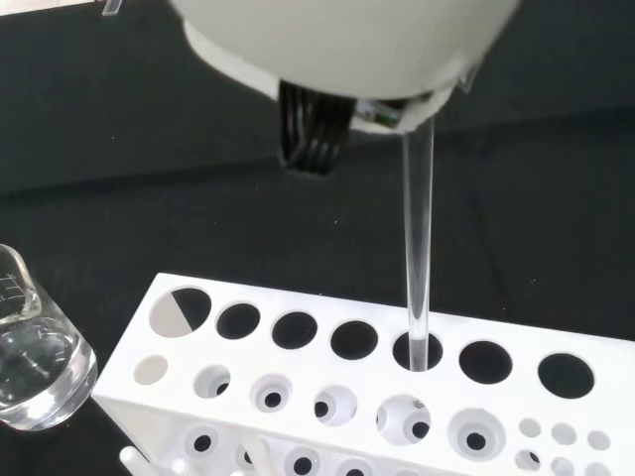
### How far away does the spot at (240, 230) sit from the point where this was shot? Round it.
It's about 45 cm away.

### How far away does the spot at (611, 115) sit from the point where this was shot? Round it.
It's about 48 cm away.

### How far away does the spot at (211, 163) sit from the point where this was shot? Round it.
It's about 51 cm away.

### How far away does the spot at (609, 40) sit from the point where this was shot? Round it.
It's about 55 cm away.

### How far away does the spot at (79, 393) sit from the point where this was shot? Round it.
It's about 37 cm away.

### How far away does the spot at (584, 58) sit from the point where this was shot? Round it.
It's about 53 cm away.

